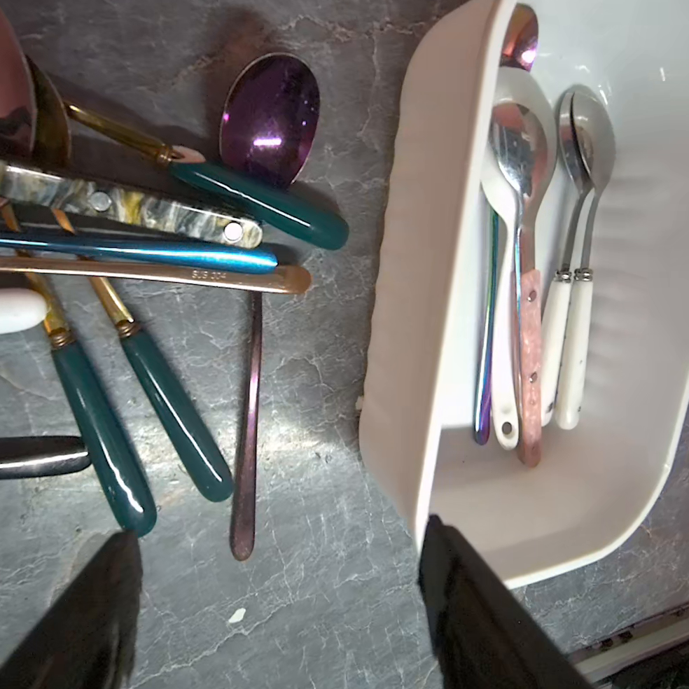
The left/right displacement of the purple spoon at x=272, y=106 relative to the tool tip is 0.4 cm left.
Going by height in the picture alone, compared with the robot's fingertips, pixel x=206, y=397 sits higher.
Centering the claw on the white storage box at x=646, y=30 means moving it 17.0 cm right and 8.8 cm up.
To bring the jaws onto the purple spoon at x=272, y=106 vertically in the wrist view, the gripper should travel 6.5 cm up.
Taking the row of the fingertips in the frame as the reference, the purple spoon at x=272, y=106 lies above it.
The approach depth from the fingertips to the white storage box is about 18.5 cm.
